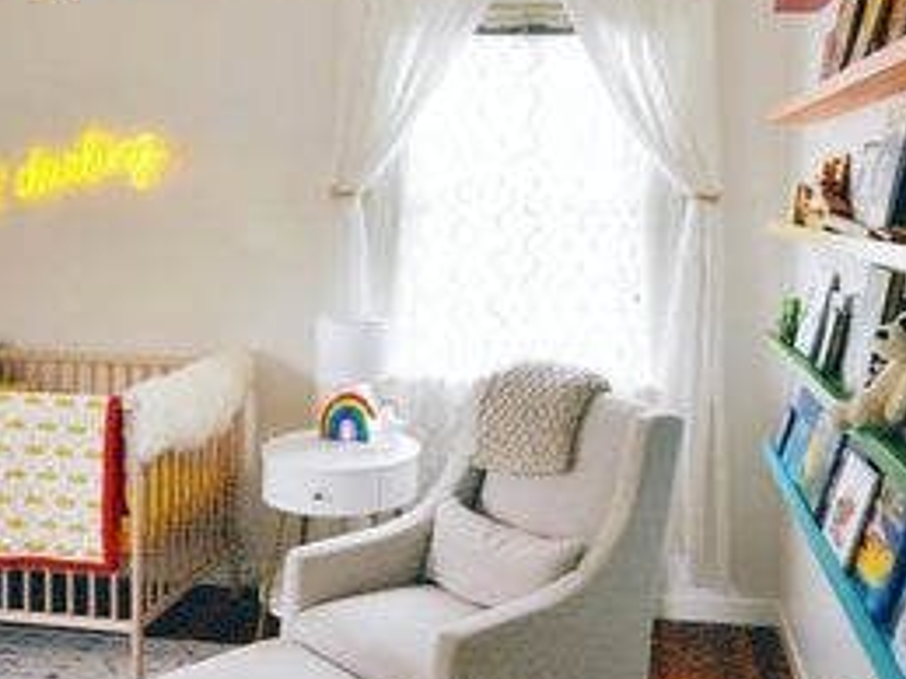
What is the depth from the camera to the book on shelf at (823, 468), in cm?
220.9
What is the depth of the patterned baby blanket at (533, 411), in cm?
282.4
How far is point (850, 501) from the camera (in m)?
1.968
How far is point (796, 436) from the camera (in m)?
2.531
